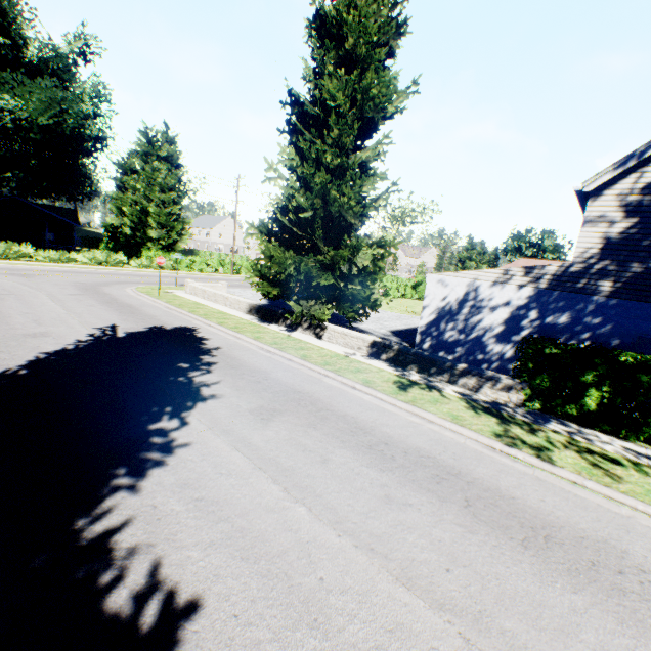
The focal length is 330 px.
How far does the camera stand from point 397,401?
8.63 meters

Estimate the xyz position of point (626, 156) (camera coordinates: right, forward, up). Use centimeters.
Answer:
(904, 979, 508)

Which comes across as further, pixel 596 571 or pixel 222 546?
pixel 596 571

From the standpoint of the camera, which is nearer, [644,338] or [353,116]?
[353,116]

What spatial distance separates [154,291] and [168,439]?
58.6ft

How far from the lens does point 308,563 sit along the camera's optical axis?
383 cm

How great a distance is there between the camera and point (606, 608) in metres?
3.76

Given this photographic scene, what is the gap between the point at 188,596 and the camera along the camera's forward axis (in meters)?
3.31

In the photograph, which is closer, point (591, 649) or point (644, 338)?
point (591, 649)

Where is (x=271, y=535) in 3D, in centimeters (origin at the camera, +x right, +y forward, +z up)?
(-68, 414, -266)

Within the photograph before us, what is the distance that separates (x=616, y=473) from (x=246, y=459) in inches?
286

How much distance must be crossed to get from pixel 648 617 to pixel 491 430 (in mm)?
4069

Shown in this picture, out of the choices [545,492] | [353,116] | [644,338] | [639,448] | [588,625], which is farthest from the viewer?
[644,338]

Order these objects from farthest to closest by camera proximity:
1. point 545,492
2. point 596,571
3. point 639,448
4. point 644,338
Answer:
point 644,338 → point 639,448 → point 545,492 → point 596,571

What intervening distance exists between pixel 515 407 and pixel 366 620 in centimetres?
786

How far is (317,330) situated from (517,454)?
9057mm

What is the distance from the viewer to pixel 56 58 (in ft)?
94.4

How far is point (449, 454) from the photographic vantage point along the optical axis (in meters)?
6.60

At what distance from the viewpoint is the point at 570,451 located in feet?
23.5

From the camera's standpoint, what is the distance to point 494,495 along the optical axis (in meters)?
5.50

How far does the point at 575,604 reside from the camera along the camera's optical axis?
12.3 ft

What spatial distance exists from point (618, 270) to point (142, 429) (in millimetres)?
13959

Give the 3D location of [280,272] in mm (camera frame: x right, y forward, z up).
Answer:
(-1858, 13742, 2210)
